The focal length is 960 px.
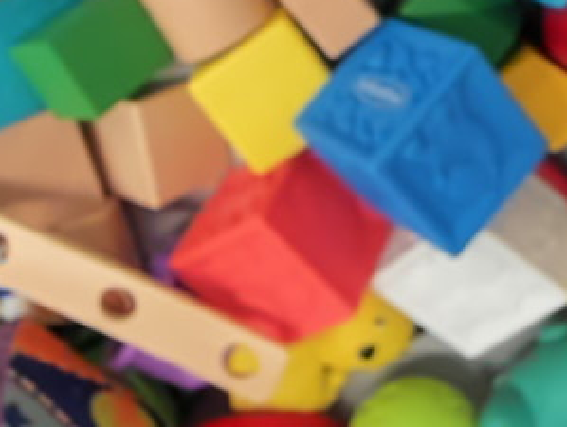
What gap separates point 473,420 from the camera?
41.8 cm

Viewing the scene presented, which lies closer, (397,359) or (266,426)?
(266,426)

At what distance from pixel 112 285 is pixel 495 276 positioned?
0.142 metres

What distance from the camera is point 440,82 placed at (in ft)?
0.995

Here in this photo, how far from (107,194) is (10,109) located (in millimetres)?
61

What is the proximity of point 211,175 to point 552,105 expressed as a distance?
5.52 inches

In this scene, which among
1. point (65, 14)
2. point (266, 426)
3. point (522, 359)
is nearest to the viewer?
point (65, 14)

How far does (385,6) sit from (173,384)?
7.66 inches

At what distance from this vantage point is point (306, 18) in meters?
0.333

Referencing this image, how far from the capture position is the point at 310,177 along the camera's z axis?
363 millimetres

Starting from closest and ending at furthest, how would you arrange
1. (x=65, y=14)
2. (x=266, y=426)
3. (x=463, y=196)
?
(x=463, y=196) < (x=65, y=14) < (x=266, y=426)

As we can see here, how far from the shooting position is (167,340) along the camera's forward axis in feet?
1.203

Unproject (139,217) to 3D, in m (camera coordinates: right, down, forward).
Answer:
(-0.061, 0.001, 0.415)

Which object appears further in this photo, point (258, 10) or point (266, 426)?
point (266, 426)

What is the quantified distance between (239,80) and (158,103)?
0.142 ft

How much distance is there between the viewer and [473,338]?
38.2 cm

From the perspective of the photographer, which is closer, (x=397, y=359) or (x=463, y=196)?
(x=463, y=196)

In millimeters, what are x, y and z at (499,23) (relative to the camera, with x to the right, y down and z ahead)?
(78, -68, 339)

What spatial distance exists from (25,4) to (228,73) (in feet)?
0.268

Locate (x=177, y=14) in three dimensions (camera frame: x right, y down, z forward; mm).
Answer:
(-38, -71, 339)

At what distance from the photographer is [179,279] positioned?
15.68 inches

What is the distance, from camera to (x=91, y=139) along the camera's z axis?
39.4 cm

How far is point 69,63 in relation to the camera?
335 millimetres
